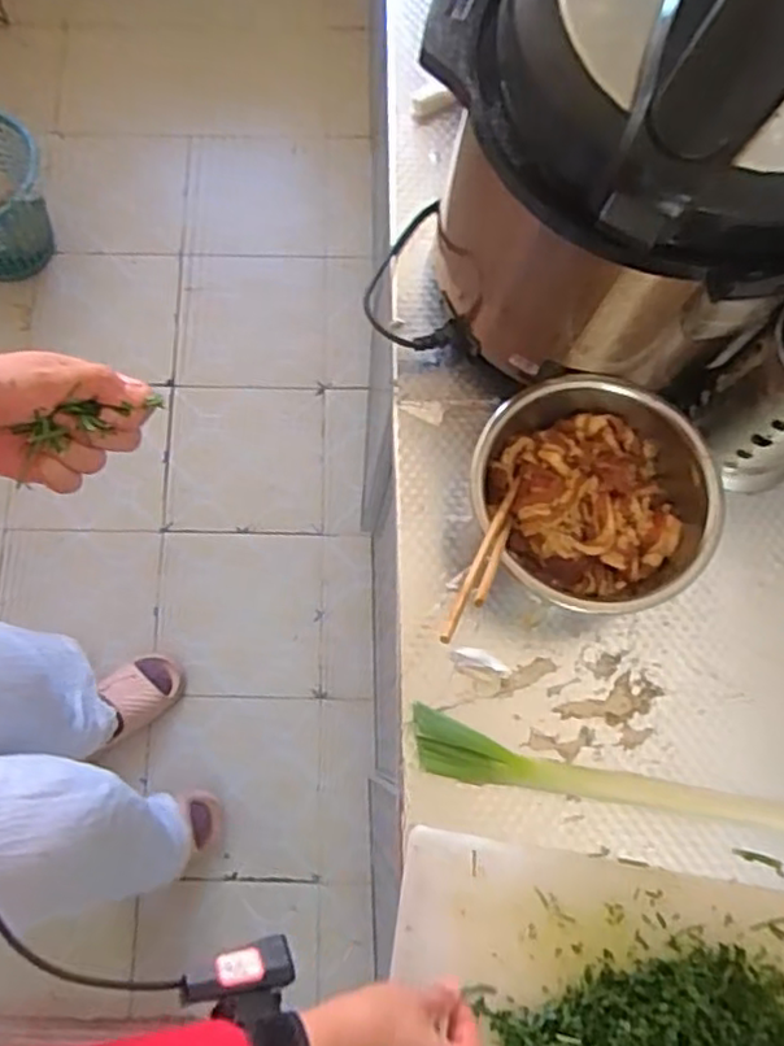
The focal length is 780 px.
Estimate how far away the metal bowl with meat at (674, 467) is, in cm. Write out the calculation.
Edge pixels: (469, 494), (724, 494)
Actual size ≈ 21.3 cm
Apparent size = 724 - 469 = 255 px
Distance from the camera = focal length * actual size / apparent size = 780 * 21.3 / 255 = 65.2 cm
